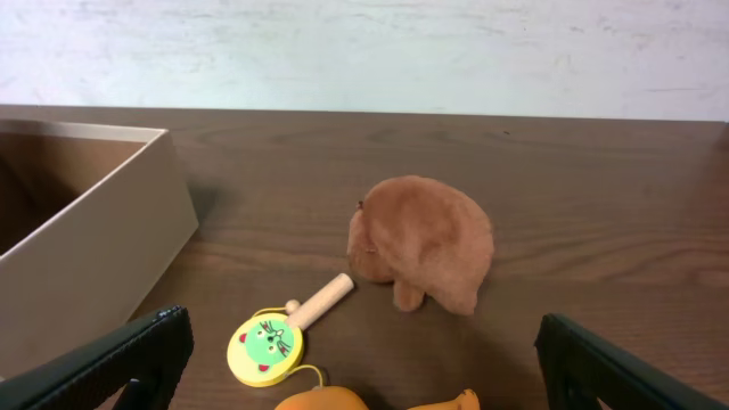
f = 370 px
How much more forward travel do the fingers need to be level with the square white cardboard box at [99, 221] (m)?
0.136 m.
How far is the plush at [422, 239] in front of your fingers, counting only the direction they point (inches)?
5.6 in.
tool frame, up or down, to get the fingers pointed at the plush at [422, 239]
Down.
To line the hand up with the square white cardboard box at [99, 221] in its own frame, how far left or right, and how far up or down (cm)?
Left by 16.8 cm, then down by 3.7 cm.
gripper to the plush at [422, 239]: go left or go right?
Right.
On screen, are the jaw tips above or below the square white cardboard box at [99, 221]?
Below.
